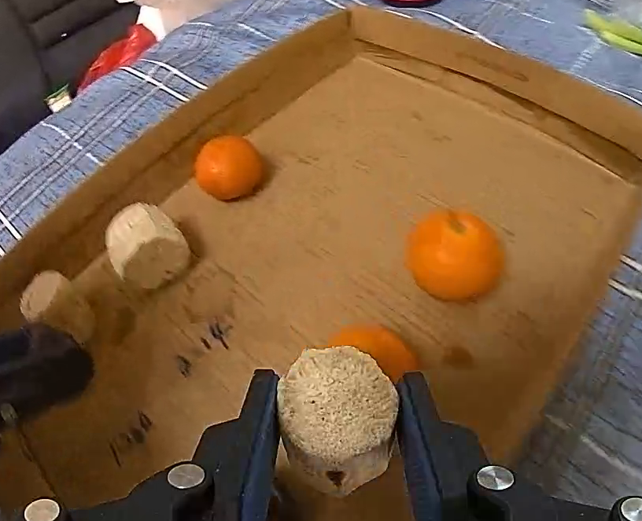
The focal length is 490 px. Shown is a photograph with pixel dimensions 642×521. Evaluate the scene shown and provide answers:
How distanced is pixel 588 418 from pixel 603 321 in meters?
0.043

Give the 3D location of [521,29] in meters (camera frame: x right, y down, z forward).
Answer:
(0.146, -0.170, 0.304)

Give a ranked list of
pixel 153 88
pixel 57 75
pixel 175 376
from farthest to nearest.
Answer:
pixel 57 75, pixel 153 88, pixel 175 376

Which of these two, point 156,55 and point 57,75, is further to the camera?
point 57,75

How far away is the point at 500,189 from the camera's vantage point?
0.217m

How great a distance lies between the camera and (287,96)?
276mm

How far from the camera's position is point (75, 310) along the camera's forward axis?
0.619 ft

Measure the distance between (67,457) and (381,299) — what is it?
14.8 centimetres

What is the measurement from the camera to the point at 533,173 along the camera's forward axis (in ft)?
0.723

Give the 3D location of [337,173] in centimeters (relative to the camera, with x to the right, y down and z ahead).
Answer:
(0.8, -4.3, 23.7)

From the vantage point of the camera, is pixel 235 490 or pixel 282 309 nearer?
pixel 235 490

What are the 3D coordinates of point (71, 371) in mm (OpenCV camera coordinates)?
(-83, 37, 143)

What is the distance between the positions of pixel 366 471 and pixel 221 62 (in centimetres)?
29.8

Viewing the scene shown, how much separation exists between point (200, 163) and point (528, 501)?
0.200 metres

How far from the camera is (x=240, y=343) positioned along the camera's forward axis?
18.9cm

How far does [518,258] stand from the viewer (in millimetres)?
194

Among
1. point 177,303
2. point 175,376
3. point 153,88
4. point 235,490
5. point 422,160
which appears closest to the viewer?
point 235,490

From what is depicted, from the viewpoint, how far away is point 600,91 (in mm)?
193

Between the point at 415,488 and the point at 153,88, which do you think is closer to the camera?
the point at 415,488

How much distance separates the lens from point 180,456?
0.542 ft

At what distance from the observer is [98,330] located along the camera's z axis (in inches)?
8.01

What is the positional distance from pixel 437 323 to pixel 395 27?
182mm

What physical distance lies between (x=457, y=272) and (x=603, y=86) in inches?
7.57
